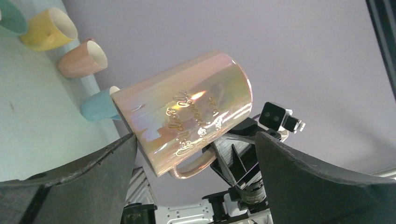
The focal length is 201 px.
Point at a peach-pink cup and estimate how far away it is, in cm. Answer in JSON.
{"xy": [82, 58], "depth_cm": 53.2}
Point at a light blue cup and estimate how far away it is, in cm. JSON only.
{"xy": [98, 109], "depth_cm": 56.6}
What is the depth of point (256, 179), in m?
0.30
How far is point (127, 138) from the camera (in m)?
0.13
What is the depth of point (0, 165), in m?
0.35
